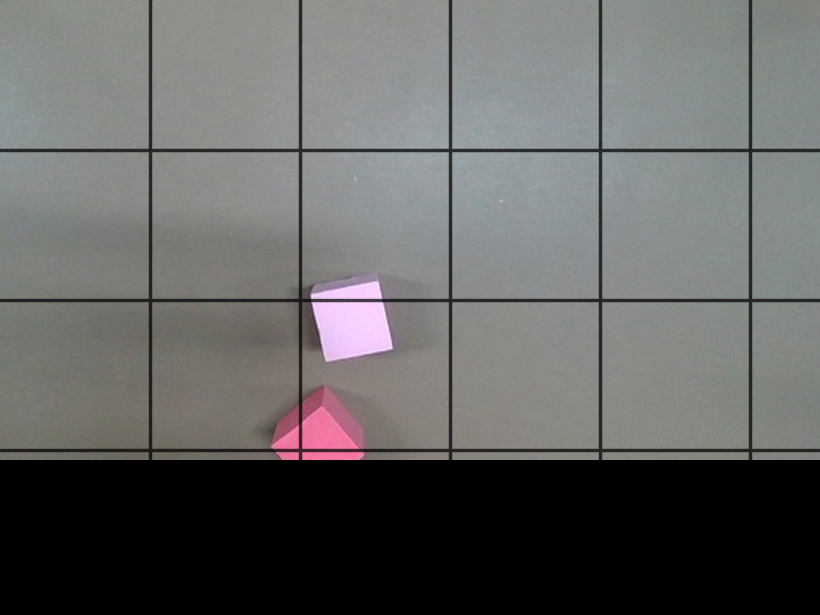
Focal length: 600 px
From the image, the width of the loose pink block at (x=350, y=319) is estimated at 6.1 cm.
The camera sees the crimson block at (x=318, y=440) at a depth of 52.3 cm.
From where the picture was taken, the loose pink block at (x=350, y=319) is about 51.3 cm away.
